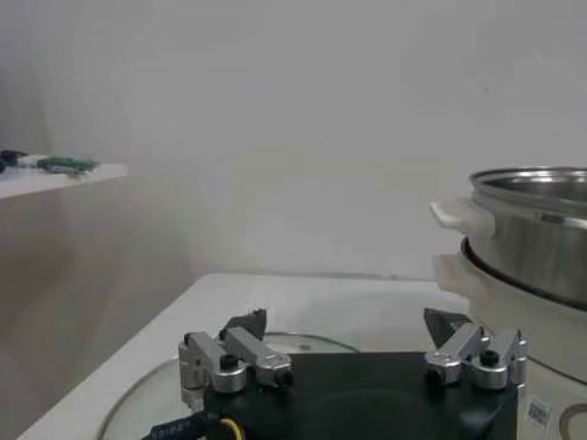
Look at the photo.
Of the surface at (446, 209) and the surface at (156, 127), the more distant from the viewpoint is the surface at (156, 127).
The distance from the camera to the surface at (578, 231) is 24 cm.
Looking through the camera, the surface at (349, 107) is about 65 cm away.
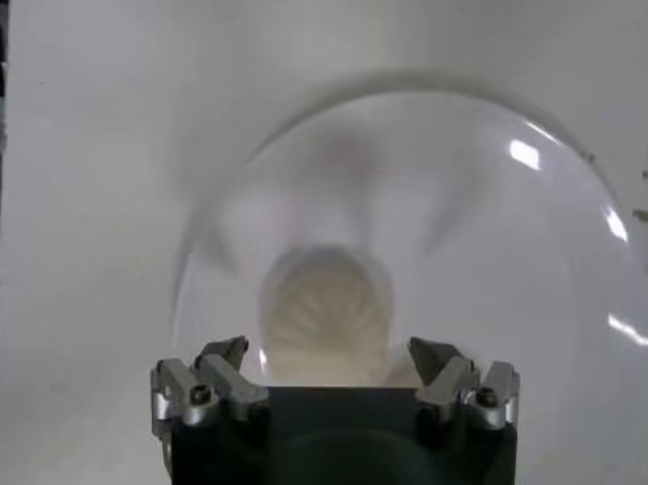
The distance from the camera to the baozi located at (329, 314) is 29 cm.
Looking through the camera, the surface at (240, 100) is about 28 cm away.
